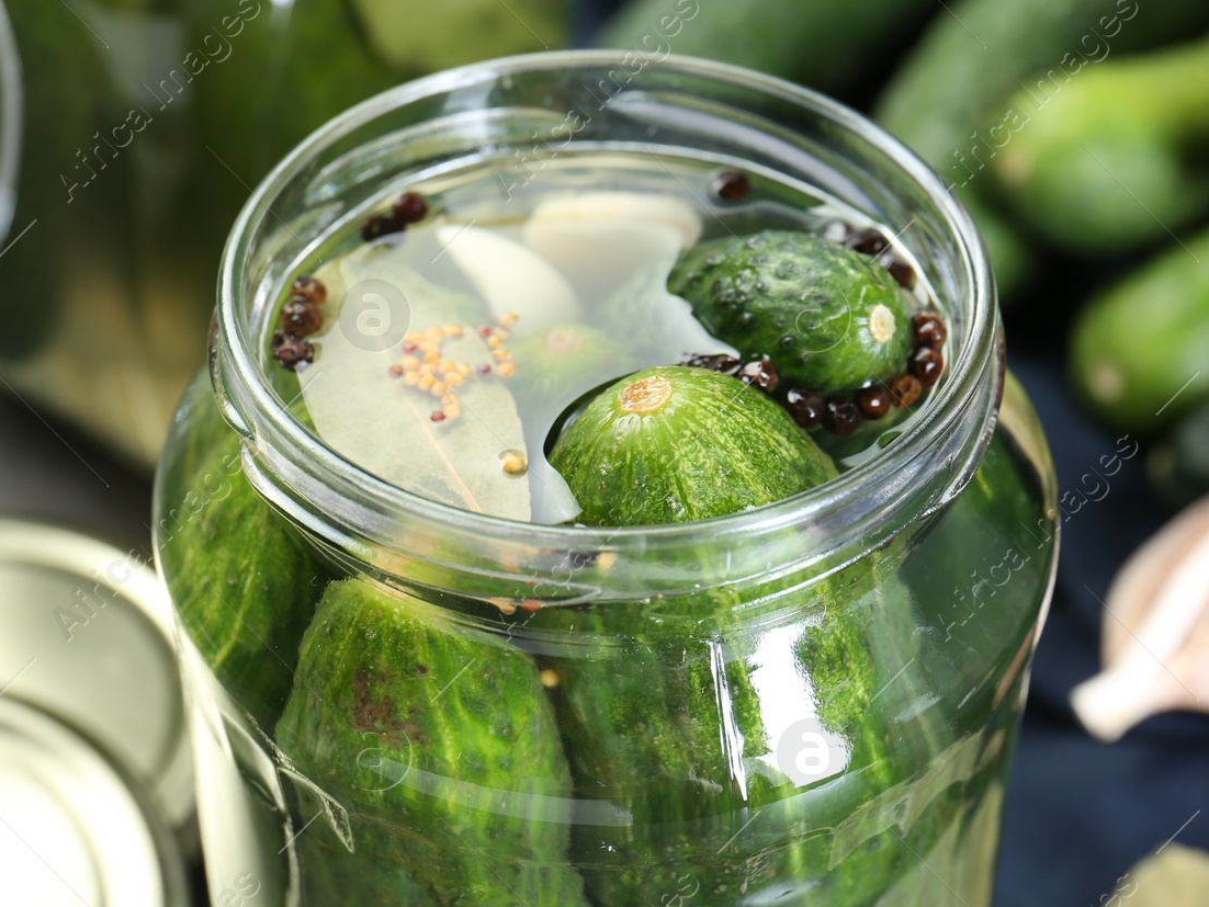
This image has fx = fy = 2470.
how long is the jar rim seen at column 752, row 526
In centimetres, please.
About 8.3 cm.
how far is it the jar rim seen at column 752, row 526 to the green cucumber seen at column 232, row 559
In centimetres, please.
That's roughly 6.4 cm.
